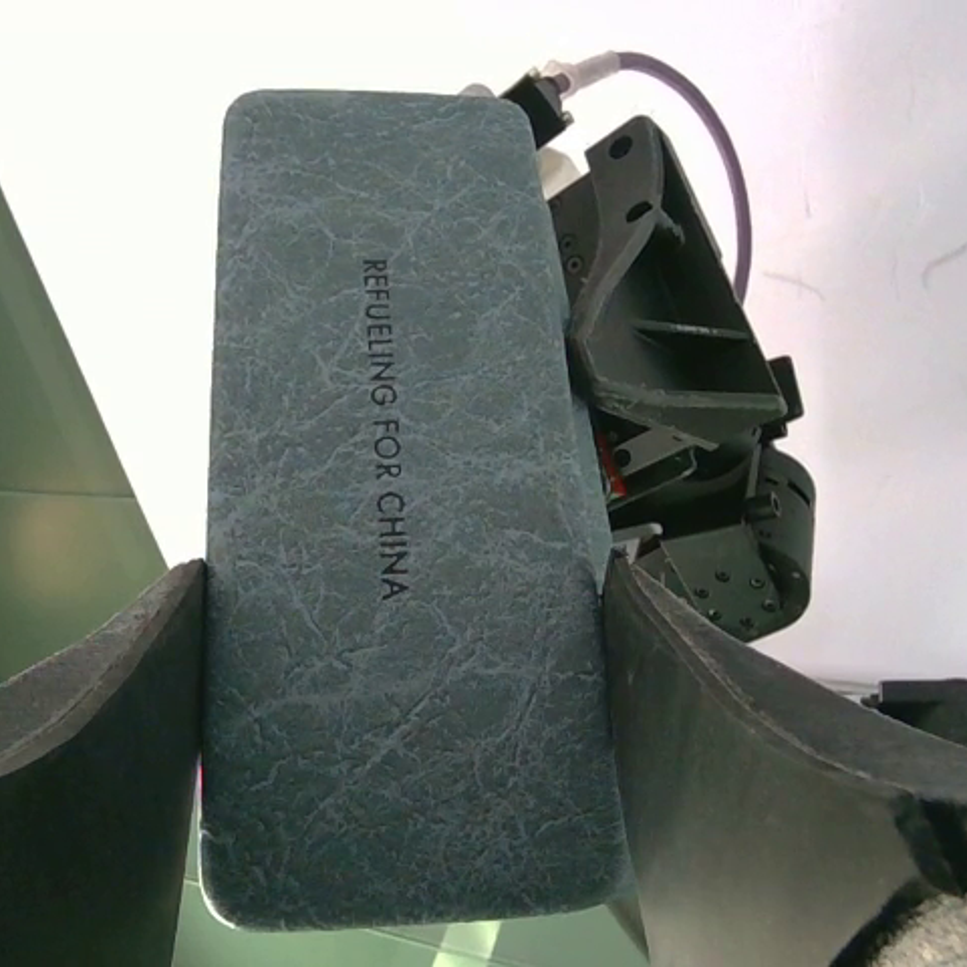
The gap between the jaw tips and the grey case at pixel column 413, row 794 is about 4 centimetres.
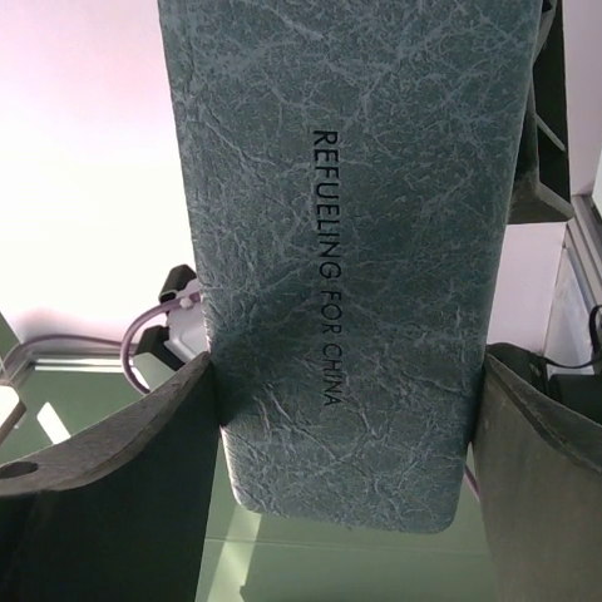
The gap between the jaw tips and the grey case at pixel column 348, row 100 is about 8 centimetres.
